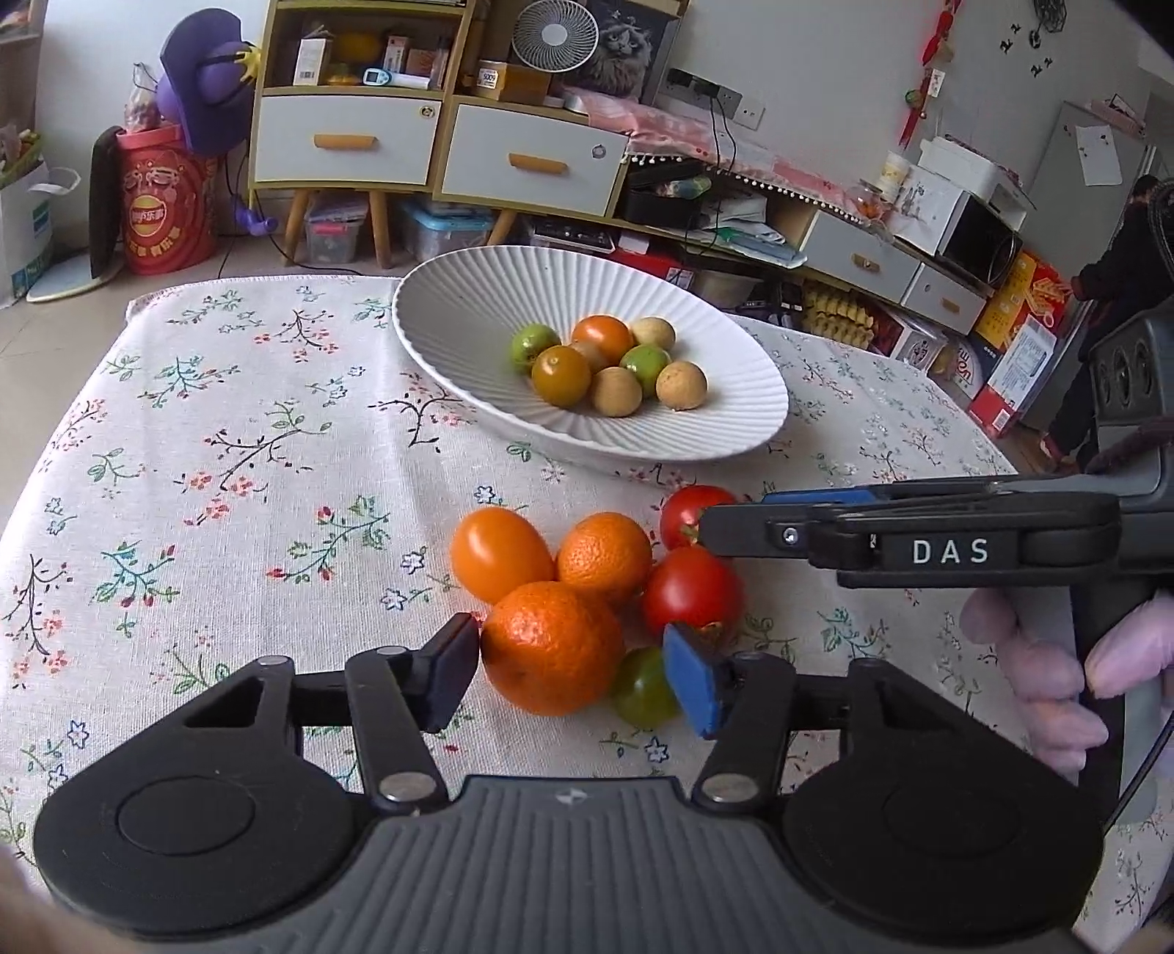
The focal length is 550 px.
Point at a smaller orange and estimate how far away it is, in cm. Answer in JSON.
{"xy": [606, 558], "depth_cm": 17.9}
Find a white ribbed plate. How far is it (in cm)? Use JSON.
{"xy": [470, 309], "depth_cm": 28.1}
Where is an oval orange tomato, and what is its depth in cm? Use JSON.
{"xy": [500, 555], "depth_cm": 17.6}
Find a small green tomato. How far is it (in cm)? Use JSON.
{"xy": [643, 687], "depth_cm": 15.5}
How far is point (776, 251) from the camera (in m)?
1.181
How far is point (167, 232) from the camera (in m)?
0.818
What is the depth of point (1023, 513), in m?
0.095
